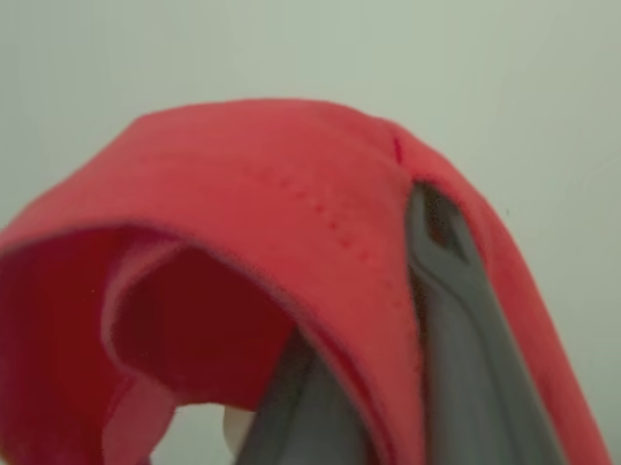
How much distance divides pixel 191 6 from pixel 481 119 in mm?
344

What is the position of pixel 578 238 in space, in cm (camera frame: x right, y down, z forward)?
(34.5, 0.8, 70.9)

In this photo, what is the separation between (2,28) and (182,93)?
0.177m

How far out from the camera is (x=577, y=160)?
0.688 meters

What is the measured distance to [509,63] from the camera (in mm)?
650

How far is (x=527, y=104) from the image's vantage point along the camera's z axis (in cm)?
66.4

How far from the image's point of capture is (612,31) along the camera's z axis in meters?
0.660

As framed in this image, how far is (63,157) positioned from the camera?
610 millimetres

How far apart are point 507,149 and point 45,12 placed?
1.703 feet

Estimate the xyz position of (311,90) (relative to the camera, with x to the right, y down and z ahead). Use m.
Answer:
(0.002, -0.156, 0.626)

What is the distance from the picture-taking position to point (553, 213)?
0.697m

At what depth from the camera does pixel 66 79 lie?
597 millimetres

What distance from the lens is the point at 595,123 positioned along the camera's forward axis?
682 millimetres

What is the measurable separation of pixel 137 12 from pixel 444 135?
0.352 m

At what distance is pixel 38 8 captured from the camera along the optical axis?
582mm

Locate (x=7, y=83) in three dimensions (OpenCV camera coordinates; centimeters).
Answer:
(-29.8, -14.8, 59.2)
